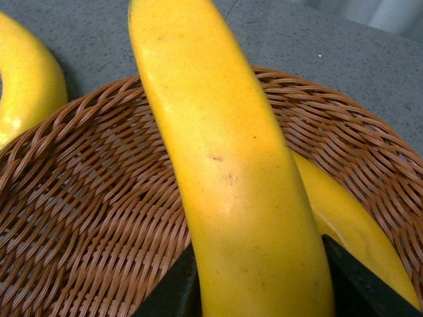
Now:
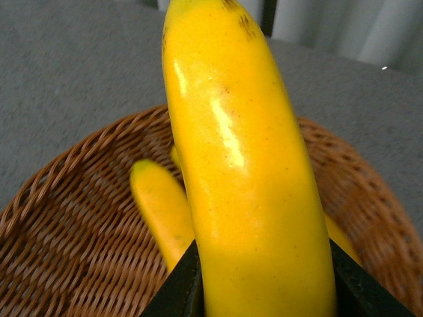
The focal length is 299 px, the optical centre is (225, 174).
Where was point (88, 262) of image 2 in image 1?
[69, 266]
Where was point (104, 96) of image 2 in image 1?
[77, 57]
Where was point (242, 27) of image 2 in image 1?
moved
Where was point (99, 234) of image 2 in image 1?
[80, 231]
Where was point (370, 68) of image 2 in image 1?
[383, 35]
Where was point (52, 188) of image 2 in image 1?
[15, 177]
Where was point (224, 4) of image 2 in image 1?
out of view
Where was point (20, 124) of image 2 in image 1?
out of view
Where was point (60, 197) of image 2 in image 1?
[27, 189]
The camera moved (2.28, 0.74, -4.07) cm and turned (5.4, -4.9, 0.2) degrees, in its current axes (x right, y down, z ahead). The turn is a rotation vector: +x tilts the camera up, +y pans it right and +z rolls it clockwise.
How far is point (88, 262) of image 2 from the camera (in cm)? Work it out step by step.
Match in image 1: (69, 266)
Lens distortion: small
Corrected for the turn = (69, 266) rotated by (-5.4, 4.9, -0.2) degrees = (96, 294)
Disparity in y = 294 − 262 = 32 px
Pixels from centre = 294 − 174 = 120 px
Depth = (focal length × move down − pixels from centre × move ahead) / disparity = (299 × 0.74 − 120 × (-4.07)) / 32 = (221.26 − (-488.4)) / 32 = 709.66 / 32 = 22.2 cm
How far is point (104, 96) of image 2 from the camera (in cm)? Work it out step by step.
Match in image 1: (77, 57)
Lens distortion: small
Corrected for the turn = (77, 57) rotated by (-5.4, 4.9, -0.2) degrees = (111, 92)
Disparity in x = 111 − 104 = 7 px, too small to triangulate
Depth ≈ 32.6 cm
